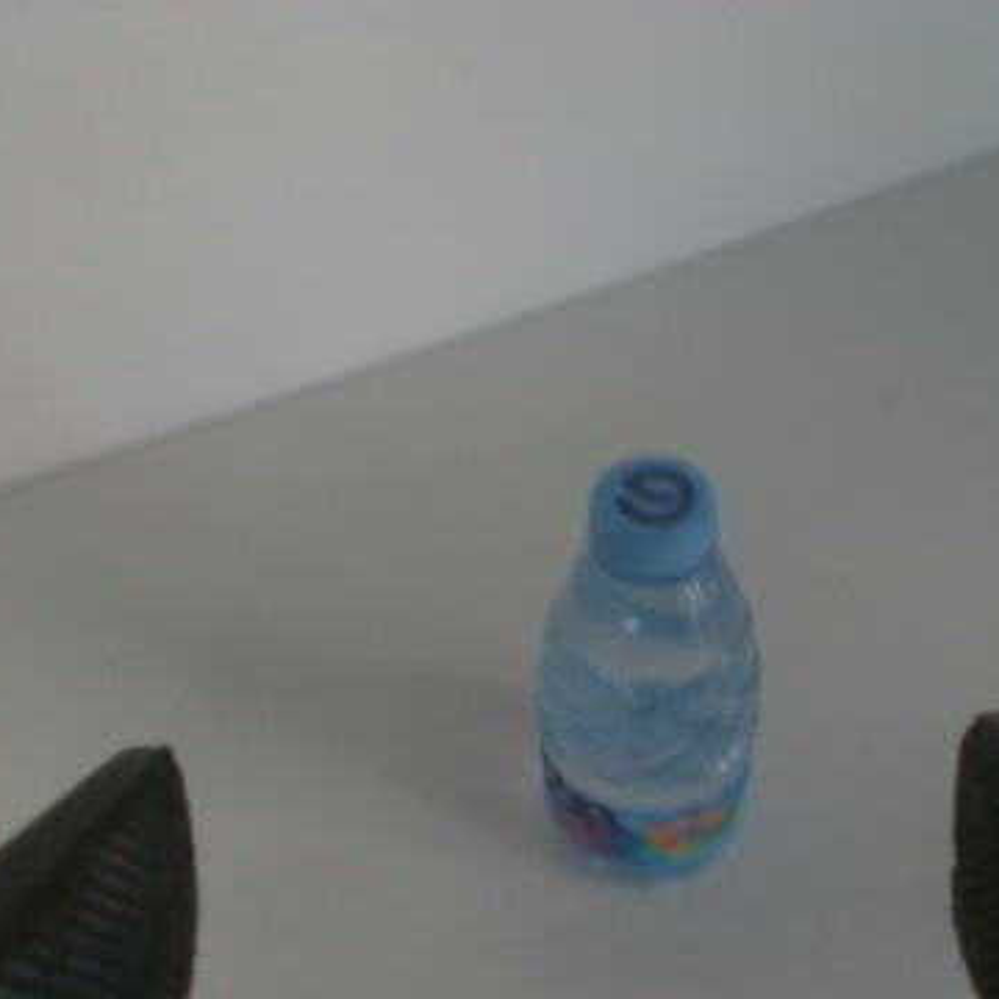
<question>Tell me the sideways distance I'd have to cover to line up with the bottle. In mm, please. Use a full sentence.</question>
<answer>The left/right gap between the gripper fingers and the bottle measures 23 mm to the right.</answer>
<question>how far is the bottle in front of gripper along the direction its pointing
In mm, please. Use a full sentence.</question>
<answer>Along the tool axis, the bottle sits beyond the tool tip by 182 mm.</answer>
